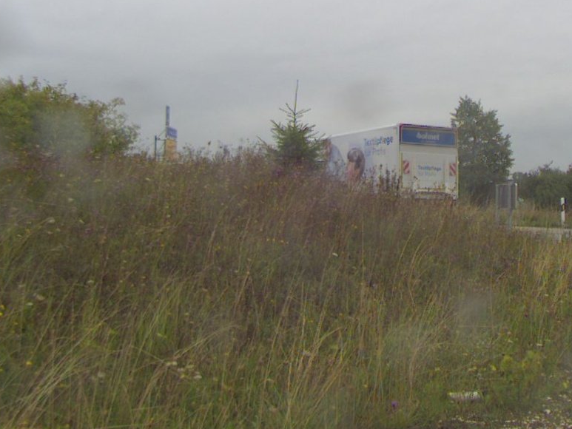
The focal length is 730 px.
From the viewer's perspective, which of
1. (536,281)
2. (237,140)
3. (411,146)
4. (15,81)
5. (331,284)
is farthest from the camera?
(411,146)

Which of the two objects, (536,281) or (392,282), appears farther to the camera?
(536,281)

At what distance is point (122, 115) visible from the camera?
537 inches

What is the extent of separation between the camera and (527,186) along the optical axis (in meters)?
40.2

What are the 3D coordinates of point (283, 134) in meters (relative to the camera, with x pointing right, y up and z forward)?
(-0.04, 1.31, 12.25)

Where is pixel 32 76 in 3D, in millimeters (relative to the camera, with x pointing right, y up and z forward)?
(-5048, 2661, 14790)

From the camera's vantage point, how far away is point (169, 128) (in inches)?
1446

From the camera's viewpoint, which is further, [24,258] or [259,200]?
[259,200]

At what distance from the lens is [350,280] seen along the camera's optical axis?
7.12m

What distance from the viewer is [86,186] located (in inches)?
288

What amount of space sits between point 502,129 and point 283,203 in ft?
101

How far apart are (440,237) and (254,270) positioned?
3560 millimetres

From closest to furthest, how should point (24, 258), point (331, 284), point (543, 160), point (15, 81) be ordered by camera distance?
point (24, 258) → point (331, 284) → point (15, 81) → point (543, 160)

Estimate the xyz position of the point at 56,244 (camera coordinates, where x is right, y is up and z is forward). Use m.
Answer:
(-1.88, -0.23, 6.19)

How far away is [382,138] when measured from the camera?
2560 centimetres

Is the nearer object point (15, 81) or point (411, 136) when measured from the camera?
point (15, 81)

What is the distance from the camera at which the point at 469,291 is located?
25.5 ft

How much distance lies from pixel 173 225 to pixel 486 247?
4965 millimetres

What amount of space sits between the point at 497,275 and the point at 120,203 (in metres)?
4.23

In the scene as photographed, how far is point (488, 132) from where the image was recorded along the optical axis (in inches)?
1527

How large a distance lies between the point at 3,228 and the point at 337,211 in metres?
3.99

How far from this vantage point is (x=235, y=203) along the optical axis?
806 cm

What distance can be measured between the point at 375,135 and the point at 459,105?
45.0 feet
